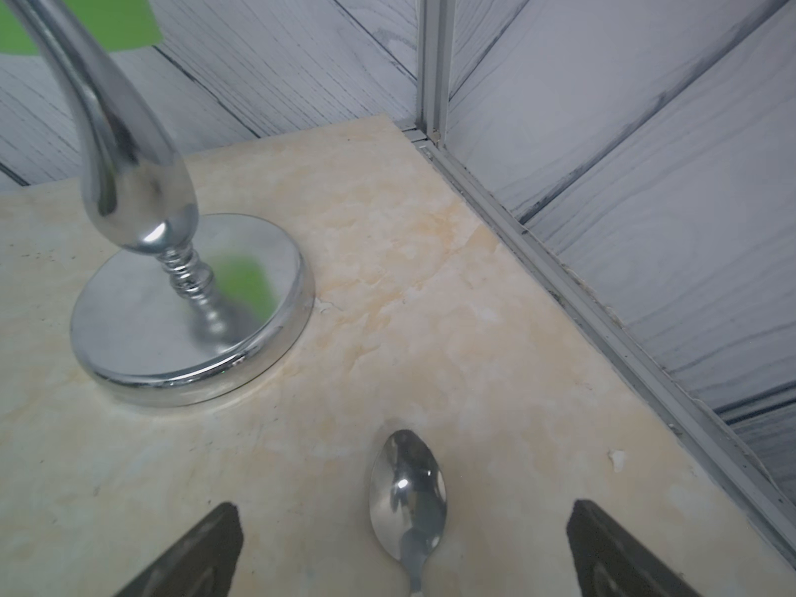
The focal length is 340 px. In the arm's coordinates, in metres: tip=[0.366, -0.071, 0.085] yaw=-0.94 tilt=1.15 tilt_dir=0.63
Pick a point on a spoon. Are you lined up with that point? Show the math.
Spoon: at (407, 496)
Where the gripper would land if it went straight down: (408, 539)
Offset right in the picture ≈ 0.000 m
Offset up in the picture ≈ 0.015 m
Picture right, in the arm's axes = (cos(yaw), sin(yaw)) = (cos(-0.94), sin(-0.94)) = (0.590, -0.808)
Picture up, in the arm's axes = (-sin(yaw), cos(yaw)) = (0.808, 0.590)
Move = offset right * picture right + offset up * picture up = 0.000 * (0.590, -0.808) + 0.015 * (0.808, 0.590) = (0.012, 0.009) m
Goal = tip + move = (0.366, -0.071) + (0.012, 0.009) = (0.378, -0.062) m
Distance to move = sqrt(0.012^2 + 0.009^2) = 0.015 m
Lined up (within 0.02 m)? 0.015 < 0.02, so yes
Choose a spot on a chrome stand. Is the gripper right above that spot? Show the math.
Chrome stand: at (181, 330)
Where the gripper would land if it went straight down: (408, 539)
Offset right in the picture ≈ -0.131 m
Offset up in the picture ≈ 0.093 m
Picture right, in the arm's axes = (cos(yaw), sin(yaw)) = (cos(-0.94), sin(-0.94)) = (0.590, -0.808)
Picture up, in the arm's axes = (-sin(yaw), cos(yaw)) = (0.808, 0.590)
Move = offset right * picture right + offset up * picture up = -0.131 * (0.590, -0.808) + 0.093 * (0.808, 0.590) = (-0.002, 0.161) m
Goal = tip + move = (0.366, -0.071) + (-0.002, 0.161) = (0.364, 0.090) m
Distance to move = sqrt((-0.002)^2 + 0.161^2) = 0.161 m
Lined up (within 0.02 m)? 0.161 >= 0.02, so no
